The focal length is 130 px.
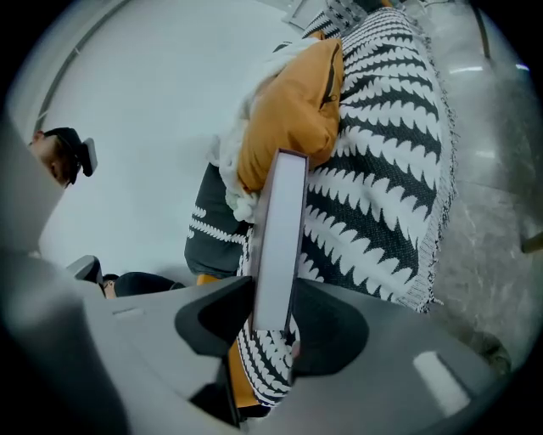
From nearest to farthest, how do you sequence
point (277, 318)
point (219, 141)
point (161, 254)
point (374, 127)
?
point (277, 318), point (374, 127), point (219, 141), point (161, 254)

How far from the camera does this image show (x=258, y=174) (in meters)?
0.266

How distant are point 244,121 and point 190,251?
616mm

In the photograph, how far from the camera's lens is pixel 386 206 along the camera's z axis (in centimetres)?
9.7

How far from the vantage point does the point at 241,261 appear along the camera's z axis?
1.754 feet

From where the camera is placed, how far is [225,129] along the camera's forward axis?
38.4cm

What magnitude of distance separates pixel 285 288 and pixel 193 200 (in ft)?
2.031

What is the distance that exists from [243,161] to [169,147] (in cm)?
48.7

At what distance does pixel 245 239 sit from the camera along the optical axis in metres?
0.556

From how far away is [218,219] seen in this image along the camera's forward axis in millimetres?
526

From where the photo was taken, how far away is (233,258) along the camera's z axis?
552 mm

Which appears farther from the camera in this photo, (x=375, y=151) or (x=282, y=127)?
(x=282, y=127)

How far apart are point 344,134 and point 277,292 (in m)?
0.194

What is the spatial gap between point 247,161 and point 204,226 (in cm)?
40.7

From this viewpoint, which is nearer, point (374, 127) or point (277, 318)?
point (277, 318)

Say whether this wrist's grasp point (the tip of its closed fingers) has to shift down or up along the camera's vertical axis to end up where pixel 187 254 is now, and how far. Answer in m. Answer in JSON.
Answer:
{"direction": "down", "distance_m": 0.155}

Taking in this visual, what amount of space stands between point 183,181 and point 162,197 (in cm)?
13.7

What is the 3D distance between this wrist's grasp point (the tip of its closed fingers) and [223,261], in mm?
527

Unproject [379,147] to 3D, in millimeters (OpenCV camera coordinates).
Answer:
(109, -69, 103)

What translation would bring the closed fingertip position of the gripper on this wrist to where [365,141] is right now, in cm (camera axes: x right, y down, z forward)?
(10.9, -13.5, 1.1)

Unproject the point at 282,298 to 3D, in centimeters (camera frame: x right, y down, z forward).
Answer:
(0.5, 6.4, 8.7)

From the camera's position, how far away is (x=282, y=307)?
8.5cm

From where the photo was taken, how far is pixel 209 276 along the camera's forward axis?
0.528 metres

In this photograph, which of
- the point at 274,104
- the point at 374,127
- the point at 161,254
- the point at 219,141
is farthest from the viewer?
the point at 161,254

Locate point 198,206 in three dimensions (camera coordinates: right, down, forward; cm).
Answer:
(-35.3, -3.5, 53.6)

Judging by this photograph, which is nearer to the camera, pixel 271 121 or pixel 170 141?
pixel 271 121

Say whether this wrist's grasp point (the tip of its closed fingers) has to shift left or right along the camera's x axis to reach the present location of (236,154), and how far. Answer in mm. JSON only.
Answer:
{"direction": "left", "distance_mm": 108}
